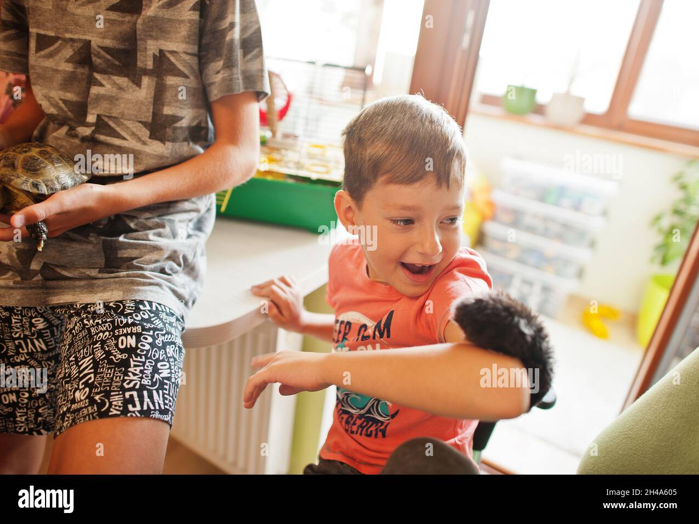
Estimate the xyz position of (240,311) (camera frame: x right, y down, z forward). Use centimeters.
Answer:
(-21, 9, 91)

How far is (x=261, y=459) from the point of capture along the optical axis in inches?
51.5

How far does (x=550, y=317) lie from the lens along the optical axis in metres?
2.57

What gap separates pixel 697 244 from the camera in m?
1.19

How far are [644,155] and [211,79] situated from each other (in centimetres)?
235

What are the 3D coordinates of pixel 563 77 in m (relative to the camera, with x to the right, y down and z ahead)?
(1.11, -0.96, 2.53)

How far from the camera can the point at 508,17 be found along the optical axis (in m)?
2.27

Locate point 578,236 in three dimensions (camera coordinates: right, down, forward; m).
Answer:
(1.15, -0.13, 2.46)

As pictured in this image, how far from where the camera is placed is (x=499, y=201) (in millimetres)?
2585

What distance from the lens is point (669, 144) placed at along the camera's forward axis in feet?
7.86

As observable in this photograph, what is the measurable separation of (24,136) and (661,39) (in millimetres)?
2644

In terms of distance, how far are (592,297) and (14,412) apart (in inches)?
107

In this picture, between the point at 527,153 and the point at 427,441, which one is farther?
the point at 527,153

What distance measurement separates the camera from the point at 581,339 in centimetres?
243

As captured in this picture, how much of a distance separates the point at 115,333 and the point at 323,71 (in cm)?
83

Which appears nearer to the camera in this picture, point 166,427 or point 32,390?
point 166,427

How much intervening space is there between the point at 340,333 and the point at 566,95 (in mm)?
2243

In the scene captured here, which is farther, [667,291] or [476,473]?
[667,291]

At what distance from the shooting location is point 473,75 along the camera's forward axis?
1122 mm

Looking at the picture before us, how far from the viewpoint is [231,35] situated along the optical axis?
791 mm

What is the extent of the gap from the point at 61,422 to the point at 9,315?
0.81 feet

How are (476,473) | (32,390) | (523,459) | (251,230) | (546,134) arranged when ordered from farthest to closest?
1. (546,134)
2. (523,459)
3. (251,230)
4. (32,390)
5. (476,473)

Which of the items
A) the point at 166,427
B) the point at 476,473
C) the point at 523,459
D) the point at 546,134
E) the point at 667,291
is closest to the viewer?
the point at 476,473
